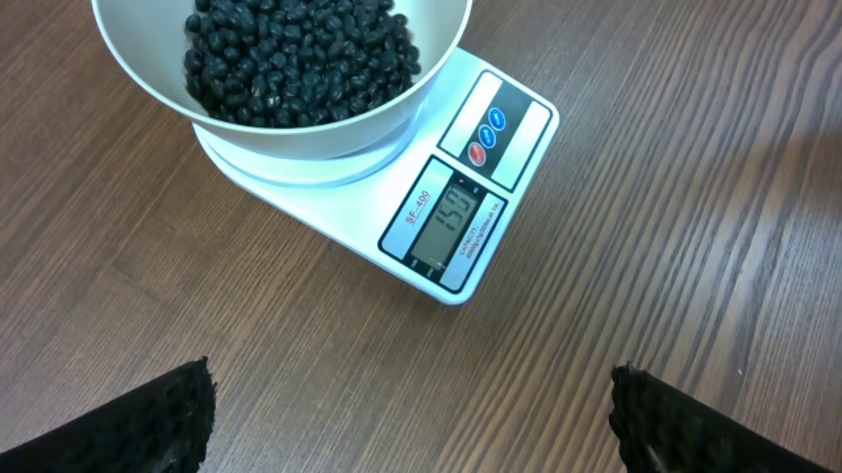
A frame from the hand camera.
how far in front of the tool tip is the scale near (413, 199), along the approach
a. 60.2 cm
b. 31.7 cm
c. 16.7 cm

c

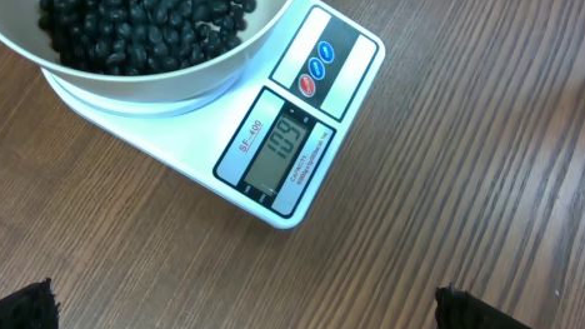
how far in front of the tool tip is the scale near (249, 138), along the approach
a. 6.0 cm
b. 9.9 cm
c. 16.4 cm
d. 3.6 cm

c

